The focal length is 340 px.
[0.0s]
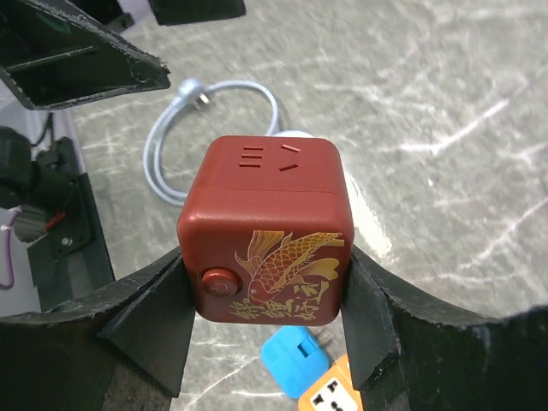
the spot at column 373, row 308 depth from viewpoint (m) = 0.087
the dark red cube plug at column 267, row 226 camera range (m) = 0.102
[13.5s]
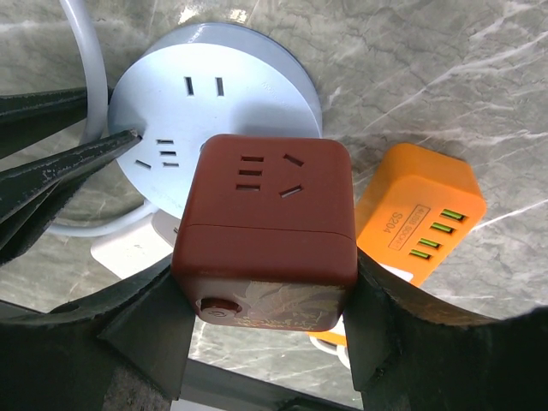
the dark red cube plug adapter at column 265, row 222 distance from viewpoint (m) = 0.105
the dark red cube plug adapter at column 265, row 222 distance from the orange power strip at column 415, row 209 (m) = 0.095
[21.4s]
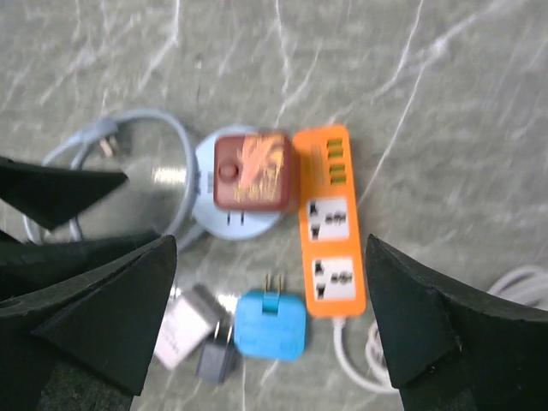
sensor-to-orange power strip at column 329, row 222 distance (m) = 0.281
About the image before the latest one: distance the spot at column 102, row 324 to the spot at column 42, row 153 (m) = 0.183
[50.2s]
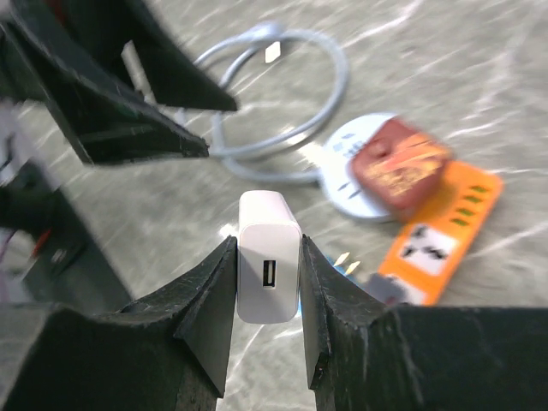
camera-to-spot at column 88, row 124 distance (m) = 0.214
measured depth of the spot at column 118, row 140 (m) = 0.223
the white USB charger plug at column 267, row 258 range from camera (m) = 0.137
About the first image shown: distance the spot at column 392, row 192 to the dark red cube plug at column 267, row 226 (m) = 0.315
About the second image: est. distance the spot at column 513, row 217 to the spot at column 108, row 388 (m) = 0.229
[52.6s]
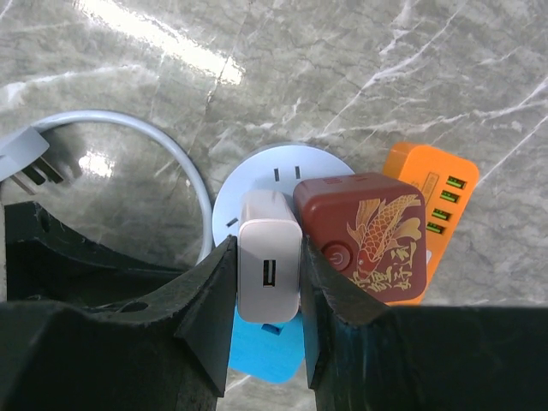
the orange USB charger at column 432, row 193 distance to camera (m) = 0.205
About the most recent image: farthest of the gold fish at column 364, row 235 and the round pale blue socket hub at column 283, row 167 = round pale blue socket hub
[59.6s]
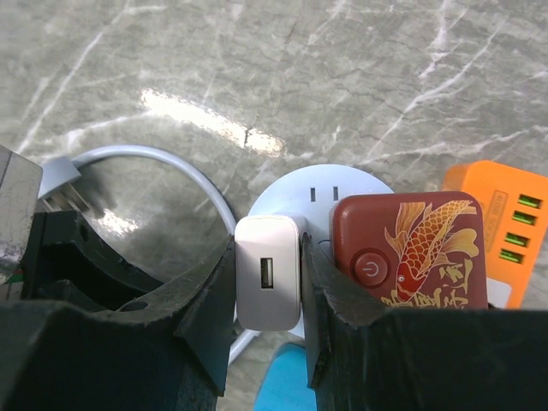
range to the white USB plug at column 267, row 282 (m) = 0.140
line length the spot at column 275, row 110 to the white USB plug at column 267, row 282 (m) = 0.114
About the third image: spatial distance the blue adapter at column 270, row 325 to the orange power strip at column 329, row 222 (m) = 0.107
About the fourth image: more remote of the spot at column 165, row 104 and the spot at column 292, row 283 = spot at column 165, row 104
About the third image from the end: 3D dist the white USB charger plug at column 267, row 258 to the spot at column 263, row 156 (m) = 0.260
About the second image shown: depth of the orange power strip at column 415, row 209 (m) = 0.168
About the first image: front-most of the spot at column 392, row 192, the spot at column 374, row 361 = spot at column 374, row 361
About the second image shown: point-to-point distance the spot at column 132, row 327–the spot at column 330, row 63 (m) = 0.134
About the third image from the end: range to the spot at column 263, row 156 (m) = 0.385
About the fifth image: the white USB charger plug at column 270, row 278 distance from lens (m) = 0.142
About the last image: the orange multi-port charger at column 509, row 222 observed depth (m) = 0.171
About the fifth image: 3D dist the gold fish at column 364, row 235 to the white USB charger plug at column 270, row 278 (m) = 0.046
